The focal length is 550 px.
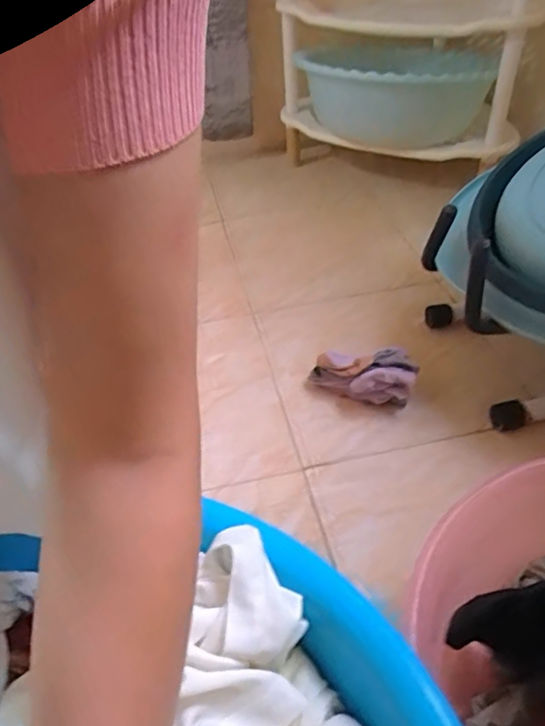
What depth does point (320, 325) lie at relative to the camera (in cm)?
87.4

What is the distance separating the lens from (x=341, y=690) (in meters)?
0.333

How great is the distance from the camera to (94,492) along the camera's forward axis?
0.241 meters

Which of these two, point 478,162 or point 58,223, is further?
point 478,162

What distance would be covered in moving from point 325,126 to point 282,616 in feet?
3.212

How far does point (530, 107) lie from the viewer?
0.938 meters

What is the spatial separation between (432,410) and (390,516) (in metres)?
0.165

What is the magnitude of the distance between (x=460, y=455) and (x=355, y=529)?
0.479 ft

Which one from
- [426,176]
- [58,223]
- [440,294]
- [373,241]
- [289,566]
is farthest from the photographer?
[426,176]

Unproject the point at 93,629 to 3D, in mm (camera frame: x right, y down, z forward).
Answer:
(-74, 110, 230)

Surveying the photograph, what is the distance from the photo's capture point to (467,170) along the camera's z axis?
100.5 centimetres

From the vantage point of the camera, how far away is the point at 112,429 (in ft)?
0.774

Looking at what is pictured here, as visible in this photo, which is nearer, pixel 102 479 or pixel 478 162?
pixel 102 479

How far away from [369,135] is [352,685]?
913mm

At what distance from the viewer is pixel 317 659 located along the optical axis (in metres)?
0.347

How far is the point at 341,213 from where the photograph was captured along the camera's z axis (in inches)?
41.01

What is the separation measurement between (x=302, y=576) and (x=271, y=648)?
4.5cm

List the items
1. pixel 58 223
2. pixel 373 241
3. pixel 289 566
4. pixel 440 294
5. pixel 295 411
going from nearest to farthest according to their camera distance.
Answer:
pixel 58 223 → pixel 289 566 → pixel 295 411 → pixel 440 294 → pixel 373 241

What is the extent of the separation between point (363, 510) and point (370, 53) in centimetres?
102.7

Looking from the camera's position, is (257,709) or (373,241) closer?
(257,709)

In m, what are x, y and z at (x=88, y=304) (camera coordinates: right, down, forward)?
(-0.071, -0.023, 0.216)

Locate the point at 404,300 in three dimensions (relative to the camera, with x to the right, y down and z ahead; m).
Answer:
(0.204, -0.096, 0.850)

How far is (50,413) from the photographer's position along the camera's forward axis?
0.808 feet
